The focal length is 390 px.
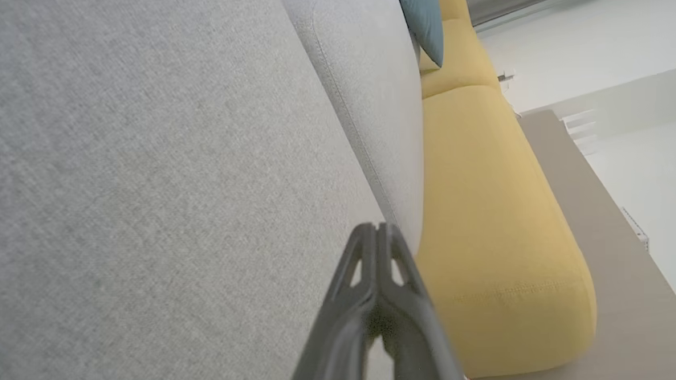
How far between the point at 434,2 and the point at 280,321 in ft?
6.072

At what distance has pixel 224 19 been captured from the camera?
0.266 metres

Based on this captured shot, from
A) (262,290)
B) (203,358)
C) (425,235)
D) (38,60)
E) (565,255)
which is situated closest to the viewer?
(38,60)

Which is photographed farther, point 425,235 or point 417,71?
point 417,71

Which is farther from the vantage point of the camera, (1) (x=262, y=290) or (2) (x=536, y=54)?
(2) (x=536, y=54)

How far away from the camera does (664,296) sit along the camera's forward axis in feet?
2.867

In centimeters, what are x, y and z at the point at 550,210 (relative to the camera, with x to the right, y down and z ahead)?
(51.1, 5.0, 89.9)

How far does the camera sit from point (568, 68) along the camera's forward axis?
81.83 inches

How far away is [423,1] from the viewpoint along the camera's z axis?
1.607 metres

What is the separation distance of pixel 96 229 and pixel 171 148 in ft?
0.177

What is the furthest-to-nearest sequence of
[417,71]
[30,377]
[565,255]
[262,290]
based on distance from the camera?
[417,71] → [565,255] → [262,290] → [30,377]

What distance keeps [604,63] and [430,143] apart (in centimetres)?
137.6

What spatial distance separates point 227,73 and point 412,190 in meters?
0.598

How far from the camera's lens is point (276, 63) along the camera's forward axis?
322 millimetres

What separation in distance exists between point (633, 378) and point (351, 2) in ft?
3.230

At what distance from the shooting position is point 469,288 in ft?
2.549

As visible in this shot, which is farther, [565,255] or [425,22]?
[425,22]

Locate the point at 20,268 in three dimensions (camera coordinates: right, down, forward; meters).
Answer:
(-0.099, 0.025, 0.128)

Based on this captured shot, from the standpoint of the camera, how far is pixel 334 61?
1.983 feet

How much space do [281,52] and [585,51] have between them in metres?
2.451

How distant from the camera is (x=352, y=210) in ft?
1.259

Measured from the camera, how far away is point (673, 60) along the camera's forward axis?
1720 mm

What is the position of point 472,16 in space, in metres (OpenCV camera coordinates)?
(1.204, -1.558, 3.442)
